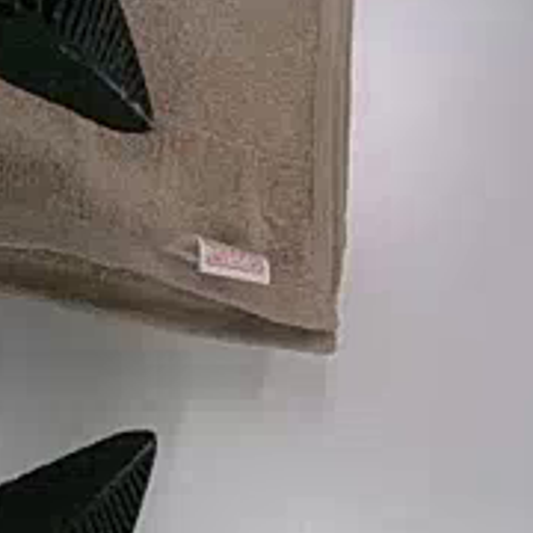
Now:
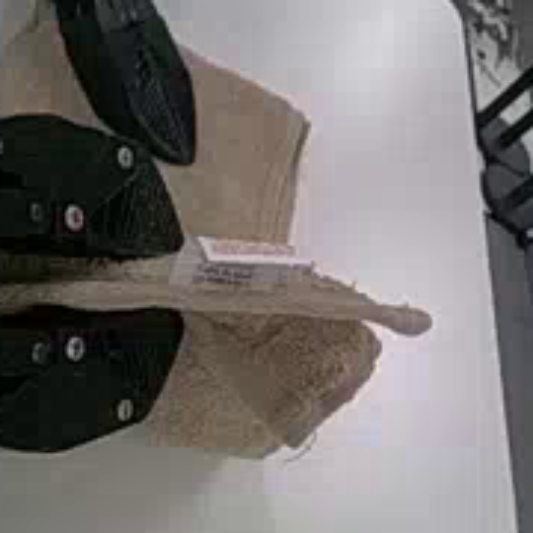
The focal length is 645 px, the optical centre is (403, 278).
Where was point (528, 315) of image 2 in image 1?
out of view
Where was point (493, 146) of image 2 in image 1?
out of view
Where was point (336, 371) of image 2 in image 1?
moved
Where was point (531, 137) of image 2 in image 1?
out of view
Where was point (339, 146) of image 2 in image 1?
out of view
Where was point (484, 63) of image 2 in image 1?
out of view
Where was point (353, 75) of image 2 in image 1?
out of view
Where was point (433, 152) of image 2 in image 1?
out of view
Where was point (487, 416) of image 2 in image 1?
out of view
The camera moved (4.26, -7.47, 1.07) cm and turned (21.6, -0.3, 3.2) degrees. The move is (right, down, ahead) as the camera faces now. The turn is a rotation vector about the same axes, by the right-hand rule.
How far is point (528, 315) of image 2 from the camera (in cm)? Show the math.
In image 1: out of view, so can't triangulate
Depth ~ 214.7 cm
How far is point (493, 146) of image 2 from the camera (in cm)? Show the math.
In image 1: out of view, so can't triangulate
Depth ~ 245.4 cm
